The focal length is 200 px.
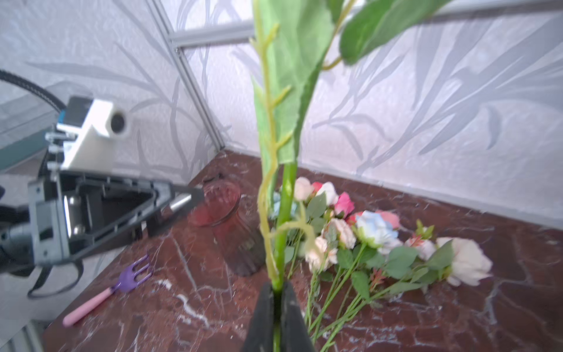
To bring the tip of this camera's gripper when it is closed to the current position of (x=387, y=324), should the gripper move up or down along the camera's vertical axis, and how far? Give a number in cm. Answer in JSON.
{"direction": "down", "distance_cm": 19.9}

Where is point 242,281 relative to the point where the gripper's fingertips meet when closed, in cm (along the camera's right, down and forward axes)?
(-7.4, 17.8, 37.2)

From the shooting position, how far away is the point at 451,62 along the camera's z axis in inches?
14.05

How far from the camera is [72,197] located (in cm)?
15.0

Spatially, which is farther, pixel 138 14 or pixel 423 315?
pixel 138 14

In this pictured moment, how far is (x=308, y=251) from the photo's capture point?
421 mm

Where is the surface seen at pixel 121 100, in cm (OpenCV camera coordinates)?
(-44.5, -21.2, 57.9)

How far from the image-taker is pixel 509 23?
0.297 metres

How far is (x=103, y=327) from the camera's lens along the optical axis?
463mm

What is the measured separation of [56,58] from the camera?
0.458m

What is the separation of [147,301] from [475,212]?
0.800 meters

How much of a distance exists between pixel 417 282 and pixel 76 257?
462 millimetres

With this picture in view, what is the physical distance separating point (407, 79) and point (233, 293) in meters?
0.570

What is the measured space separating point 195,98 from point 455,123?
2.554 ft

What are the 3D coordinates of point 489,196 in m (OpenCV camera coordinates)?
(0.506, 0.040, 0.465)

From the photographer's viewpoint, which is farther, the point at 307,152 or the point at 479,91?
the point at 307,152

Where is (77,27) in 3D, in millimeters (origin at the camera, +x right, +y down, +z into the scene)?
(-472, -338, 475)

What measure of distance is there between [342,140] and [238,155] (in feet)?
1.352

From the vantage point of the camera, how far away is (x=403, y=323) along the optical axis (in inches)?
13.92

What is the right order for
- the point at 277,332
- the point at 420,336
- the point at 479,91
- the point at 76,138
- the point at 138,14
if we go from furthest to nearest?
the point at 138,14, the point at 479,91, the point at 420,336, the point at 76,138, the point at 277,332

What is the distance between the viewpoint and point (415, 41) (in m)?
0.362

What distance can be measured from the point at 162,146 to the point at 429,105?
2.569 ft

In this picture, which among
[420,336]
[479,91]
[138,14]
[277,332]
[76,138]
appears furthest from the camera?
[138,14]

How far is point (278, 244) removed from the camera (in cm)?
7.6

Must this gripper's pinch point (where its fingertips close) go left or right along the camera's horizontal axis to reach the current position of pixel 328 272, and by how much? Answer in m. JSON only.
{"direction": "right", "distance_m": 0.120}

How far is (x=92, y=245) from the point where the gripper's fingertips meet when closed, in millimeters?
144
